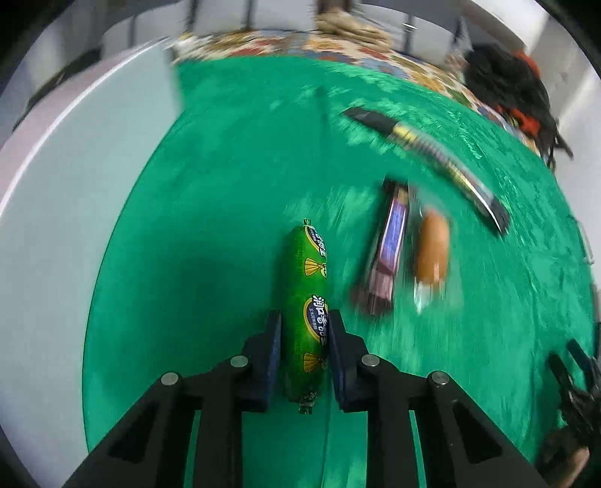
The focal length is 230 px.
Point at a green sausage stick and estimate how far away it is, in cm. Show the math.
Location: (305, 273)
Opposite edges: (282, 316), (327, 316)
Size in the image = 327 - 282 = 45 px
True size: about 2.2 cm
Distance = focal length * true size / size in the image = 230 * 2.2 / 45 = 11.2 cm
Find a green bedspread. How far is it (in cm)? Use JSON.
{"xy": [261, 151], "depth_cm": 18.5}
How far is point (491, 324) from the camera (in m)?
0.144
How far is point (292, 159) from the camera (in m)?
0.184
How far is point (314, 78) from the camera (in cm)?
25.9
